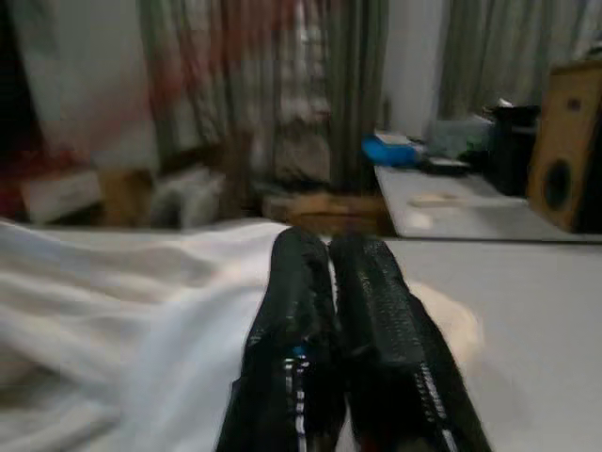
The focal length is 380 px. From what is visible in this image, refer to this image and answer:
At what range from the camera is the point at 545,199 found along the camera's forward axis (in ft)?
2.946

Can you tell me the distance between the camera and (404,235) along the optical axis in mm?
813

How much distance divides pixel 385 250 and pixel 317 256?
1.5 cm

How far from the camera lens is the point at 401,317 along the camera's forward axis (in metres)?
0.063

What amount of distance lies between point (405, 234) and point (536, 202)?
1.235 feet

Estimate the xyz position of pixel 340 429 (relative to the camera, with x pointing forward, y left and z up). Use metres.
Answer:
(0.066, -0.007, -0.036)

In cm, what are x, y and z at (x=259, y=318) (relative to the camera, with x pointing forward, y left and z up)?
(6.6, 0.7, -1.7)

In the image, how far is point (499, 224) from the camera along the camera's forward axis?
853 mm

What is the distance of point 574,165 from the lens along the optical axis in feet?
2.625

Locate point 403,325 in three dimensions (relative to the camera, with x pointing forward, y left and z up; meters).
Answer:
(0.062, -0.017, -0.017)

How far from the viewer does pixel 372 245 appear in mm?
83

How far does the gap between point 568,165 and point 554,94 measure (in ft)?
0.599

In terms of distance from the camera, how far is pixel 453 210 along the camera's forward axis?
3.107 feet

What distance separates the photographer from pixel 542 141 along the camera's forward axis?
3.025ft

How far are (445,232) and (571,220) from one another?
25.8 centimetres

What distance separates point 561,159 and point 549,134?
82 millimetres

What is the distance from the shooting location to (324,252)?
85 millimetres

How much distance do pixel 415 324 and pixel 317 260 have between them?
0.079 ft
